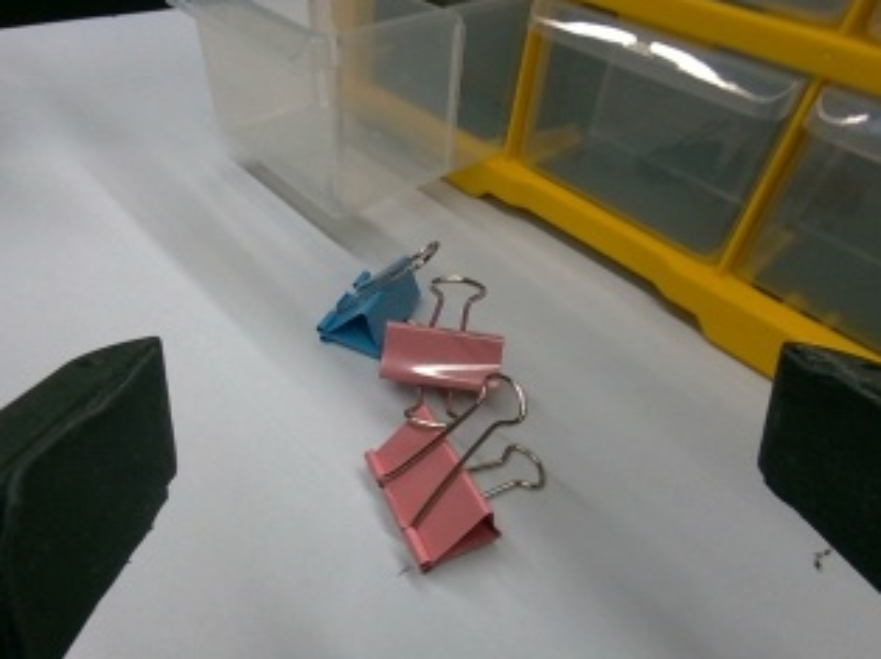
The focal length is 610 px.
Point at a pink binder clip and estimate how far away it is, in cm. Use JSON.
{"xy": [439, 503], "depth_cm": 17.7}
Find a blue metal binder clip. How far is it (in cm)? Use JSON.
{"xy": [380, 301], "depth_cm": 23.4}
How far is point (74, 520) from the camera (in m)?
0.064
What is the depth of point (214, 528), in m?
0.179
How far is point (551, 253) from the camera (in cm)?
30.1
